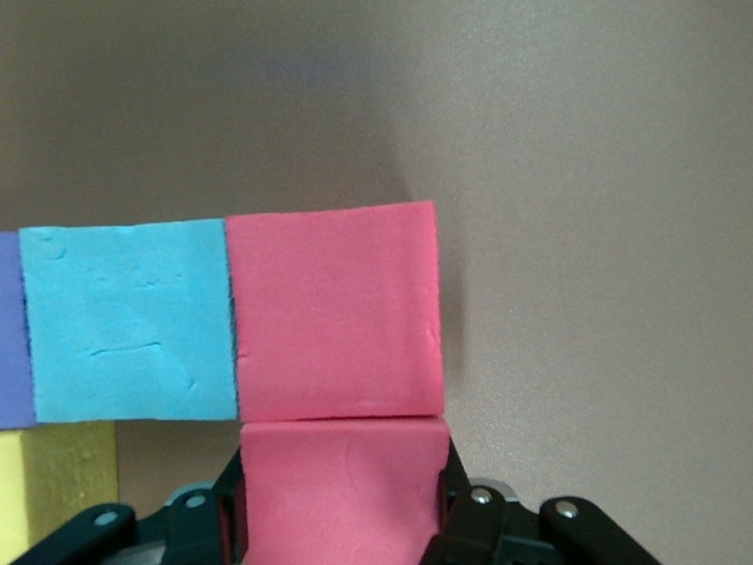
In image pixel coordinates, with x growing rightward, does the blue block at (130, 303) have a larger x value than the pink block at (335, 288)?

No

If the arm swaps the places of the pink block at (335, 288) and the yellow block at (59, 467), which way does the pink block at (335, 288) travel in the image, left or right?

Left

